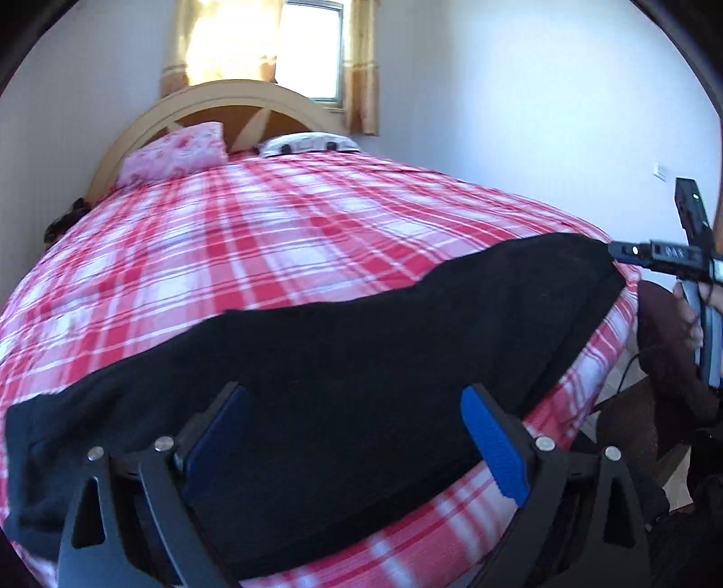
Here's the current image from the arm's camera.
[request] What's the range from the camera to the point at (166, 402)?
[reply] about 131 mm
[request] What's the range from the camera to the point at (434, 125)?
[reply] about 1832 mm
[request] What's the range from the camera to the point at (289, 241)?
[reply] about 355 mm
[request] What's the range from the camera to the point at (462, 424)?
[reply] about 148 mm
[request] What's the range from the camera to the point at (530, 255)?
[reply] about 288 mm
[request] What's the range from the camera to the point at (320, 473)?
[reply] about 123 mm
